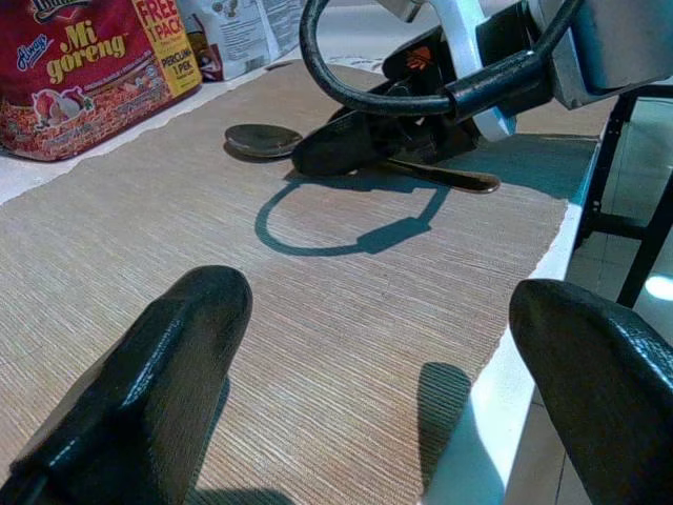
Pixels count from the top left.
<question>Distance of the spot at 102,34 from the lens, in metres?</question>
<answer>0.331 m</answer>
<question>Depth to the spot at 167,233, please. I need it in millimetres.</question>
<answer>231 mm</answer>
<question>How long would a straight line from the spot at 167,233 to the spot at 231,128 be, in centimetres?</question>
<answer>11.0 cm</answer>
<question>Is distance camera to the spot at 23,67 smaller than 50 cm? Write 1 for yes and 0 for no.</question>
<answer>1</answer>
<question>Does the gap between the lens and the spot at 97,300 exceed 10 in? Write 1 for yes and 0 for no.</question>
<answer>0</answer>
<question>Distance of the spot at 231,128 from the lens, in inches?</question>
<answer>12.1 in</answer>
